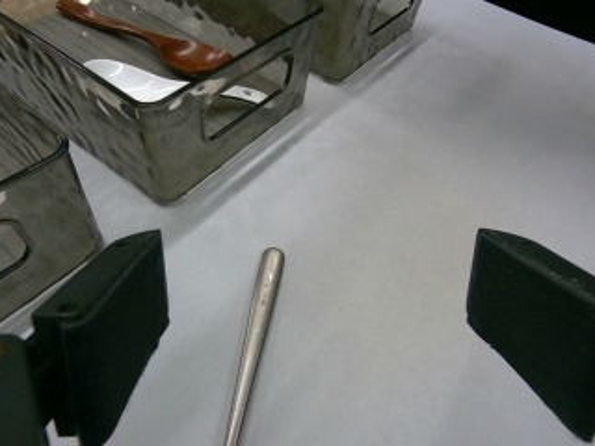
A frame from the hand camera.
[request] The metal utensil handle seen at 257,335 is how far from the camera, in cm? Just the number.
[reply] 20.3
[request] Could you tell me how far apart the metal utensil handle seen at 257,335 and the point at 77,64 really are, in cm? Just the number.
[reply] 16.5
[request] camera to the point at 52,142 distance pls
Give it in cm. Just the number.
[reply] 17.6
[request] Between the point at 222,192 and the point at 17,99, which is at greater depth?
[reply] point at 222,192
[request] Depth-wise, which is further back, the point at 482,186 or the point at 77,64?
[reply] point at 482,186
[request] Estimate depth: the point at 264,259. Give it in cm. Just the number.
[reply] 23.0
[request] Looking at this photo, what's the depth of the point at 391,318, in cm? Just the number.
[reply] 22.3
[request] how far between the point at 52,142 and the point at 222,192
Give it in cm. Just the number.
[reply] 10.4
